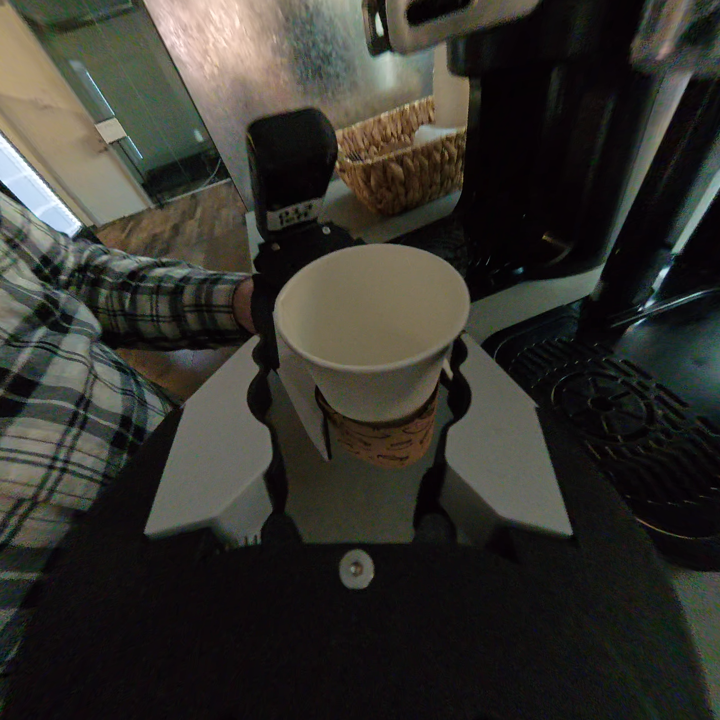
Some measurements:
### Camera distance of the spot at (639,507) (inches)? Tell me briefly.
It's roughly 7.1 inches from the lens.

### I'm trying to figure out if the spot at (172,357) or the spot at (695,111) is closer to the camera. Which? Tell me briefly.
The spot at (695,111), it seems.

### Which lies at a shorter distance from the camera: the spot at (47,213) or the spot at (315,428)? Tell me briefly.
Going with the spot at (315,428).

### Which is farther from the spot the photo was taken from, the spot at (264,269) or the spot at (642,148)? Tell me briefly.
the spot at (642,148)

### How far would I have to move to get from the spot at (642,148) to the spot at (315,428) in a straight line (inches)? Tell me briefly.
The distance is about 14.7 inches.

